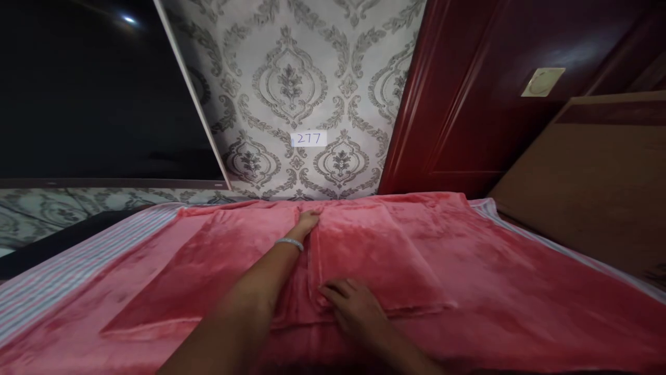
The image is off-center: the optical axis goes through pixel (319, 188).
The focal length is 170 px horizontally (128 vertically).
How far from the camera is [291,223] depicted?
0.538m

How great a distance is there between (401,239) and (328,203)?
1.089ft

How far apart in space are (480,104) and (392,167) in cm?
34.6

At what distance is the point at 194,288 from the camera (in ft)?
1.139

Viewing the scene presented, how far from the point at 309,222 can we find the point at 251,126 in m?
0.457

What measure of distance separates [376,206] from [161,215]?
32.18 inches

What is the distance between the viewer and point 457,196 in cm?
74.2

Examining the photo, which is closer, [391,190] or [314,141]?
[314,141]

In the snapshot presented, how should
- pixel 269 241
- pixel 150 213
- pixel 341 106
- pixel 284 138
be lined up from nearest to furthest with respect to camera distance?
pixel 269 241, pixel 341 106, pixel 284 138, pixel 150 213

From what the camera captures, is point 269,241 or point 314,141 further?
point 314,141

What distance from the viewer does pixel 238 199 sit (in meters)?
0.769

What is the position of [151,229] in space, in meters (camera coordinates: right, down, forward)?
(-0.572, 0.183, 0.567)

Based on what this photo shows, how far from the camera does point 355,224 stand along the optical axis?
507mm

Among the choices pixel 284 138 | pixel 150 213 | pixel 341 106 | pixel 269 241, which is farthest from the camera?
pixel 150 213

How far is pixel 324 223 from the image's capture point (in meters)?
0.517

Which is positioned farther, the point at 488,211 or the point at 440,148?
the point at 488,211

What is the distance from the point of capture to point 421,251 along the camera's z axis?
0.473 m

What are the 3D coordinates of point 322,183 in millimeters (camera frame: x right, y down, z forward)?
(7, -23, 722)

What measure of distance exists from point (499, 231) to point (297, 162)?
75.2 centimetres

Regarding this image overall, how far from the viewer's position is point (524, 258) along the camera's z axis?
1.518 feet

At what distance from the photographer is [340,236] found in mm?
461

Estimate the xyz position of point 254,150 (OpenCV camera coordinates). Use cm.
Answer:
(-24.7, -18.0, 62.2)

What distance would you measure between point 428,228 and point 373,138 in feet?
1.472
